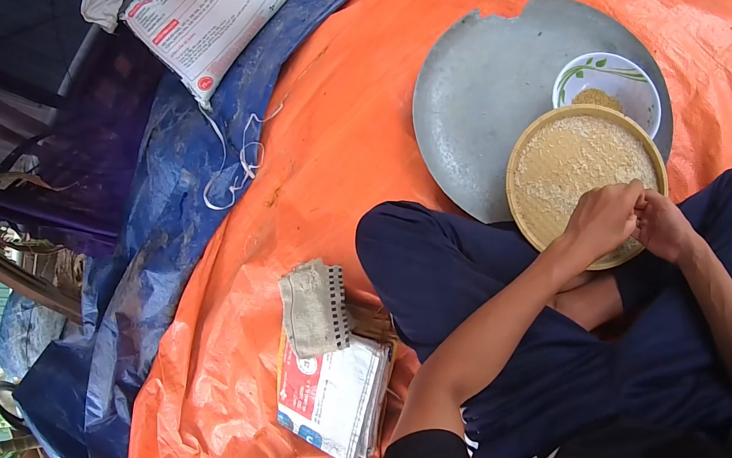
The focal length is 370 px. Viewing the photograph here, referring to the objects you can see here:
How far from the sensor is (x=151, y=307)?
90.2 centimetres

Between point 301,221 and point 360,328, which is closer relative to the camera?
point 360,328

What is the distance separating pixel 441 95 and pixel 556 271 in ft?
1.429

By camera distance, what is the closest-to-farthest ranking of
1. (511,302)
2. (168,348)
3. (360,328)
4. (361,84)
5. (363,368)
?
(511,302), (363,368), (360,328), (361,84), (168,348)

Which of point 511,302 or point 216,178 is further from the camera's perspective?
point 216,178

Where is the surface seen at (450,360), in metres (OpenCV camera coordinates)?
(0.089, 0.143, 0.378)

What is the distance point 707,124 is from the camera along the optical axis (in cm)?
45.4

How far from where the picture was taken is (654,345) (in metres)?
0.321

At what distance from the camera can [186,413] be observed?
89.0cm

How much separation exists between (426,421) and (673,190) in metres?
0.599

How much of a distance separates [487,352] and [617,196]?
0.241m

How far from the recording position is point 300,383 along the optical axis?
697 millimetres

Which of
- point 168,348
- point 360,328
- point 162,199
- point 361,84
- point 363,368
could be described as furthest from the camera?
point 162,199

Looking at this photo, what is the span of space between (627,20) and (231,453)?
141.3 cm

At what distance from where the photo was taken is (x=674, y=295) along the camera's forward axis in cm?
36.6

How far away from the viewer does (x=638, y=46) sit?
1.622 feet

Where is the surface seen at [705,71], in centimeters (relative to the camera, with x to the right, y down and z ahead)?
(65.5, -33.7, 45.4)

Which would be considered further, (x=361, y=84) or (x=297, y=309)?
(x=361, y=84)

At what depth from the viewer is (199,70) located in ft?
2.933

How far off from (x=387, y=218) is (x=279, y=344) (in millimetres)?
410

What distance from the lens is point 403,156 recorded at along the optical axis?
0.717 m

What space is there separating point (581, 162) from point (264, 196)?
0.710m

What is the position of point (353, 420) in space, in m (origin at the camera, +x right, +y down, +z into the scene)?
(-0.038, 0.351, 0.622)
